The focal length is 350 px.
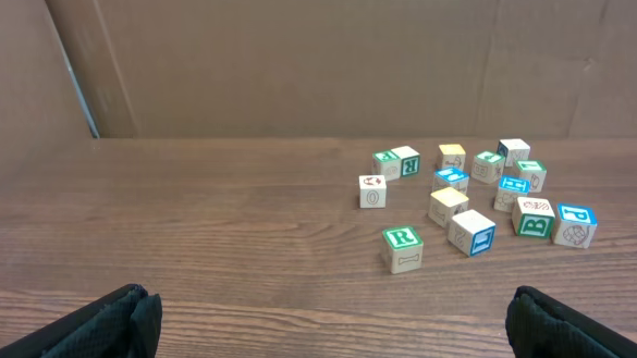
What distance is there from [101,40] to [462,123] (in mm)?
641

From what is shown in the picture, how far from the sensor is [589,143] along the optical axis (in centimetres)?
54.6

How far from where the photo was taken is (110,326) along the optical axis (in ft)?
0.257

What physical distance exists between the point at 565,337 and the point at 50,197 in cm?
61.1

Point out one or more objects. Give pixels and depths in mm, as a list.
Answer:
- cardboard wall [297, 60]: 581 mm

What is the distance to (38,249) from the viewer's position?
0.399 meters

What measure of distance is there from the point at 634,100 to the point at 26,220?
2.889 feet

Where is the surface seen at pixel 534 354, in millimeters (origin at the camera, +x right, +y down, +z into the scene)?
(51, 42, 83)

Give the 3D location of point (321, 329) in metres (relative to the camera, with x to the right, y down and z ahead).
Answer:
(0.003, 0.121, 0.284)

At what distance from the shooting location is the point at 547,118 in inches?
22.08

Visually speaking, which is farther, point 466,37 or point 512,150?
point 466,37

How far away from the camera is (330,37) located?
55.4 cm

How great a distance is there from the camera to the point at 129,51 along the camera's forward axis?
624 millimetres

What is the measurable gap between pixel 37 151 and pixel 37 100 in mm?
88

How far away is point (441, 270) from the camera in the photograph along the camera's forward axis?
13.07 inches

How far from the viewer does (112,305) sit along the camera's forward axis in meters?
0.080

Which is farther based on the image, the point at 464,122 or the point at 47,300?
the point at 464,122

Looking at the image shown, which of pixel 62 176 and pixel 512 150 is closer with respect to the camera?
pixel 512 150
